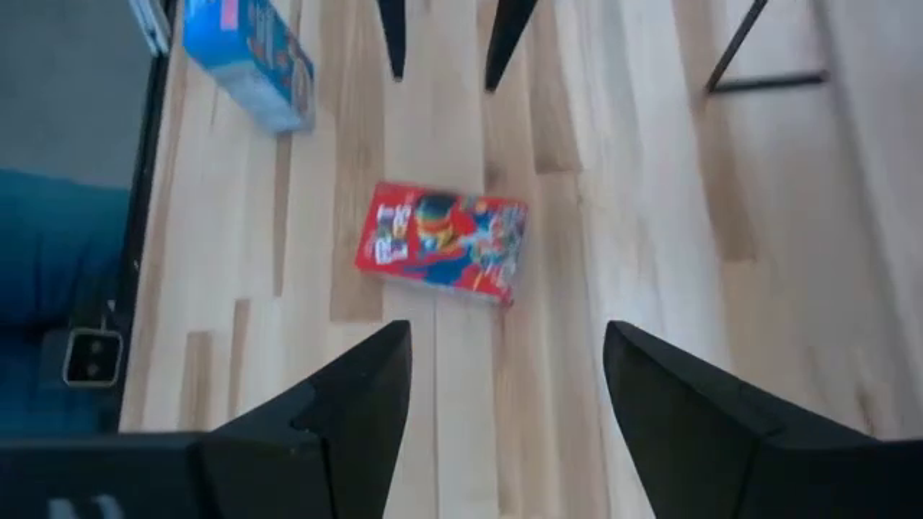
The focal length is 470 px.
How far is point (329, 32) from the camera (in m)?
0.461
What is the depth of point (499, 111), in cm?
41.4
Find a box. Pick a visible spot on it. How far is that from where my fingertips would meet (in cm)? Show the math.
Where the fingertips would meet: pixel (509, 343), depth ≈ 10.9 cm
Box: pixel (440, 240), depth ≈ 34.6 cm
Forward = object depth - fingertip depth = 34.6 - 10.9 = 23.7 cm
Right of the fingertips ≈ -2.8 cm
Down from the fingertips ≈ -3.6 cm
Distance = √(forward² + right² + down²) = √(23.7² + (-2.8)² + (-3.6)²) = 24.1 cm
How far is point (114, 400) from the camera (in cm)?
39.5
